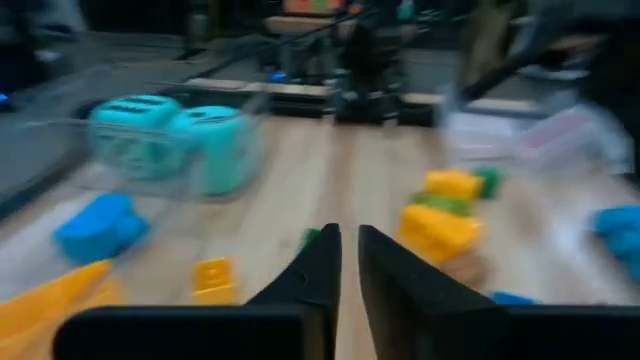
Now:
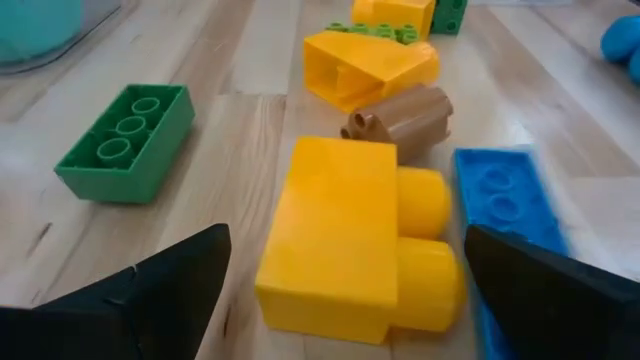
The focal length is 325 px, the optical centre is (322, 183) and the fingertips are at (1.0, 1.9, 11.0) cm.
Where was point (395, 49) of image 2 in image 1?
[455, 223]
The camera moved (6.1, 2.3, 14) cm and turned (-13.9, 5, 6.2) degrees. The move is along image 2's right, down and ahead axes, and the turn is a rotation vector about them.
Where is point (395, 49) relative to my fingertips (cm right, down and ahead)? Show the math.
Same point in image 1: (455, 223)
Lens distortion: small
With the camera's turn undone = (455, 223) rotated by (13.9, -5, -6.2) degrees = (423, 131)
Disparity in y = 131 - 49 = 82 px
Pixels from centre = 131 - 183 = -52 px
Depth = (focal length · move down - pixels from centre · move ahead) / disparity = (325 · 2.3 - (-52) · 14) / 82 = (747.5 - (-728)) / 82 = 1475.5 / 82 = 18.0 cm
Right of the camera = (x - centre x) · depth / focal length = (395 - 322) · 18.0 / 325 = 4.0 cm
Down from the camera = (y - centre y) · depth / focal length = (49 - 183) · 18.0 / 325 = -7.4 cm
From the fingertips = (right, down, depth) - fingertips = (4.0, -7.4, 18.0) - (1.0, 1.9, 11.0) = (3.0, -9.3, 7.0) cm
Between the fingers? no
